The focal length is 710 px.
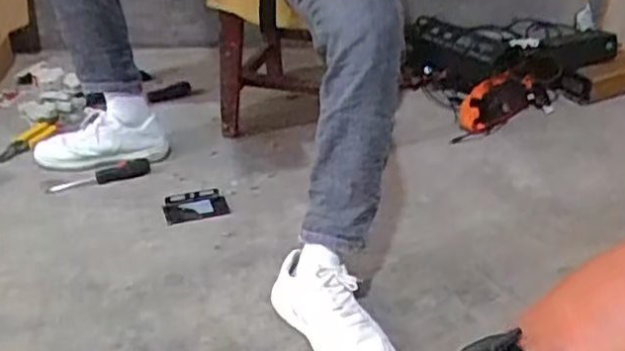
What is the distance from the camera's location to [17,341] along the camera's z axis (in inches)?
39.76

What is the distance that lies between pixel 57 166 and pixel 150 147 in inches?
6.90

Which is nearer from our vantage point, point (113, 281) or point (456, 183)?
point (113, 281)

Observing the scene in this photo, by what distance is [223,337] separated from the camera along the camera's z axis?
102.4 centimetres

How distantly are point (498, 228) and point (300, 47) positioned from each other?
0.636m

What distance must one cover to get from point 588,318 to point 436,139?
1149 mm

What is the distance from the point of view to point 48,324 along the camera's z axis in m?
1.025

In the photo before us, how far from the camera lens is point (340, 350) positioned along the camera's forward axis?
3.114 feet

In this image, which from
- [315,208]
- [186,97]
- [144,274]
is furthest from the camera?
[186,97]

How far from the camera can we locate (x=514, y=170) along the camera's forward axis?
140.1 centimetres

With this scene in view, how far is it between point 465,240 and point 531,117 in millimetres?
522

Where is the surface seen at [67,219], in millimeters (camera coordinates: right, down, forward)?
(-416, 76, 1207)

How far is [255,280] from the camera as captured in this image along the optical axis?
44.52 inches

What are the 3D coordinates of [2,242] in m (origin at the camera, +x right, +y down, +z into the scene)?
(-0.507, 0.110, 1.159)

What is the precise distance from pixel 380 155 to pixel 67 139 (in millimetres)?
683

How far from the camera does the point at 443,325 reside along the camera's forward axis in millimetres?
1088

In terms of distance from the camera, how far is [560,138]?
5.028 ft

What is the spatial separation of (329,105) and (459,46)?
0.727m

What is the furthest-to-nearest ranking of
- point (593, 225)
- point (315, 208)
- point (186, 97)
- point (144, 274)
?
point (186, 97), point (593, 225), point (144, 274), point (315, 208)

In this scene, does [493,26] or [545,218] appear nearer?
[545,218]

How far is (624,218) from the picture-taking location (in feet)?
4.305

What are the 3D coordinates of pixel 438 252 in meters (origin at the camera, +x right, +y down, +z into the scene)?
(0.211, 0.129, 1.191)
